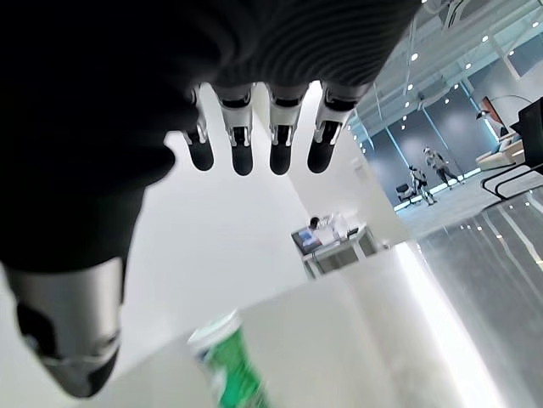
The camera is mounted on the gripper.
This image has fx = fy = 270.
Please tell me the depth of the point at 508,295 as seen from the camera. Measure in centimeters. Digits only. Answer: 27.9
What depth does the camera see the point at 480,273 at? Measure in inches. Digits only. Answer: 12.9
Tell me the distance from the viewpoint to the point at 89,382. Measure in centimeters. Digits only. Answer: 6.8
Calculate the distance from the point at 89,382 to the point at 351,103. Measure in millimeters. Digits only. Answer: 137
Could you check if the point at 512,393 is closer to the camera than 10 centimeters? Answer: no
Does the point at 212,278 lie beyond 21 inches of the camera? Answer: yes
